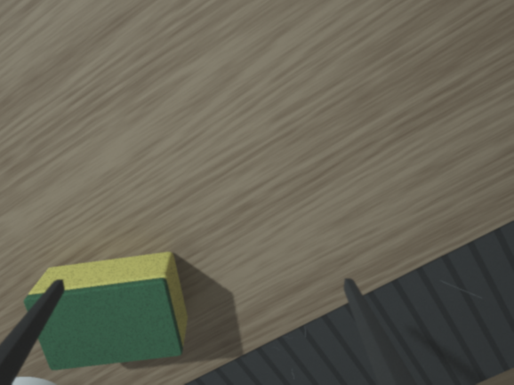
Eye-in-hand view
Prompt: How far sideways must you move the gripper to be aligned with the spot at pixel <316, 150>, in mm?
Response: 66 millimetres right

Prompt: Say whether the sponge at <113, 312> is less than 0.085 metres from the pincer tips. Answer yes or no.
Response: no

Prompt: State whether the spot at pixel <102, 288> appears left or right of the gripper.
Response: left

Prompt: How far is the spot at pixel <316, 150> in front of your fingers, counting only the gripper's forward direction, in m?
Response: approximately 0.152 metres

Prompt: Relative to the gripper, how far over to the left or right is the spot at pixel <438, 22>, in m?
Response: 0.136 metres right

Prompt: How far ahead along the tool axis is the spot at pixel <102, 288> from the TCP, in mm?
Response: approximately 108 millimetres

